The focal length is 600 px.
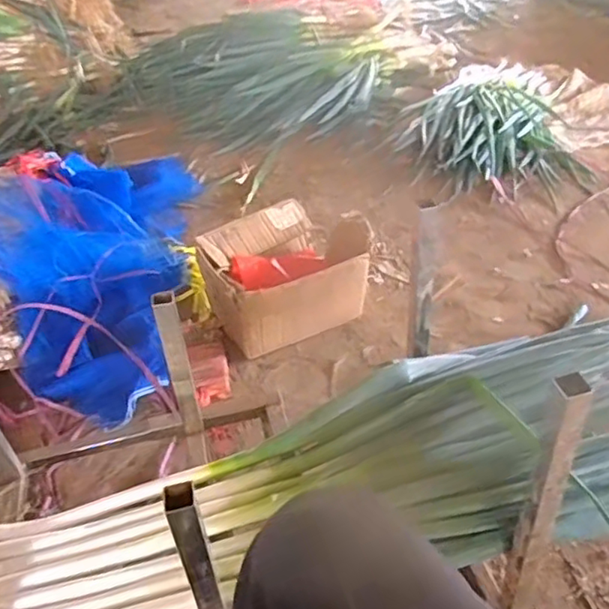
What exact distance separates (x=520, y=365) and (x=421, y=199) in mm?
995

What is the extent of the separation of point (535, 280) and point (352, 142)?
0.94m

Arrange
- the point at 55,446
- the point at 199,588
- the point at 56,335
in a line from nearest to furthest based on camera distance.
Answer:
the point at 199,588 → the point at 55,446 → the point at 56,335

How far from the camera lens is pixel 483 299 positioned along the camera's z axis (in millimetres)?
1420

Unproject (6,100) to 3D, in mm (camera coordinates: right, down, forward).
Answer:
(-1255, -857, 2531)

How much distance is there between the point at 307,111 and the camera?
89.93 inches

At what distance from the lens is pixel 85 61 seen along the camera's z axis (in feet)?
8.56

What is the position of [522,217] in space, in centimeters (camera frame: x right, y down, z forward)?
(62.5, -24.8, 172.5)

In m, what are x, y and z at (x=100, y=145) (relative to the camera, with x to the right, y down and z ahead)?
(-0.795, -0.619, 2.348)

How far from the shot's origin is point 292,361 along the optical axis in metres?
1.28

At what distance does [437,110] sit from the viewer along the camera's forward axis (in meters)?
2.14

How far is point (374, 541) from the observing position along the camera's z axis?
0.39m

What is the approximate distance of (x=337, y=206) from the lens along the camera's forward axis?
74.07 inches

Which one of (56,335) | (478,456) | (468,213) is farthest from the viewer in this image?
(468,213)

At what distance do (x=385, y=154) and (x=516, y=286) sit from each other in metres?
0.81

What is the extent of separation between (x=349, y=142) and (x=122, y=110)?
1.08 meters

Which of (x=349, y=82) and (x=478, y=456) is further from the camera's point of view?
(x=349, y=82)

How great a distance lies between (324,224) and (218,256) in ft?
1.82

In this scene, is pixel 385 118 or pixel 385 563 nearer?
pixel 385 563

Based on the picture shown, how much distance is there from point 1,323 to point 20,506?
0.56 meters

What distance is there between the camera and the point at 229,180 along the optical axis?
6.522 ft

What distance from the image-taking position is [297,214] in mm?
1489
